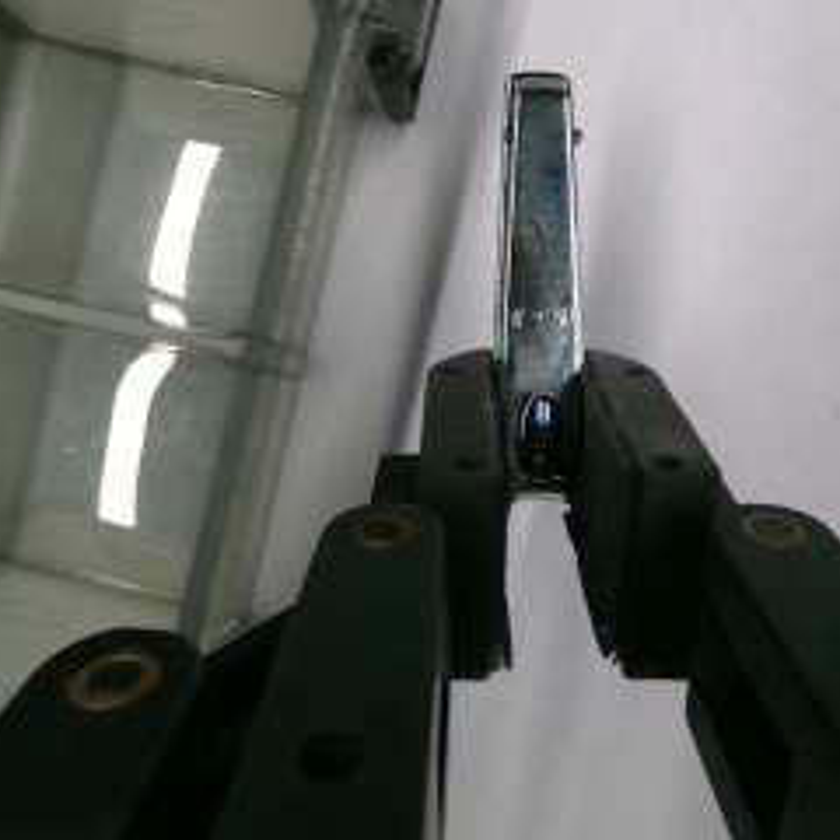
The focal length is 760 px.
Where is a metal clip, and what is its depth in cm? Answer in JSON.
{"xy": [537, 306], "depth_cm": 8.9}
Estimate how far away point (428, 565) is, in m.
0.067
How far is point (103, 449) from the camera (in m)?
0.139
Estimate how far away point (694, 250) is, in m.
0.141
